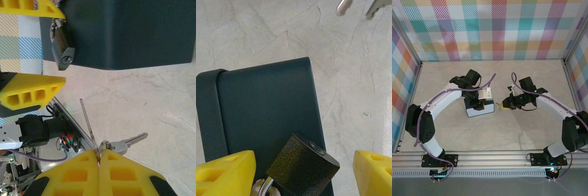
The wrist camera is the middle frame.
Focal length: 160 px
**Question:** image from the wrist: is it up or down to get on the dark teal box at (x=260, y=106)
**Answer:** Up

**Question:** How far to the side of the end effector does the dark teal box at (x=260, y=106) lie?
**Answer:** Left: 1 inch

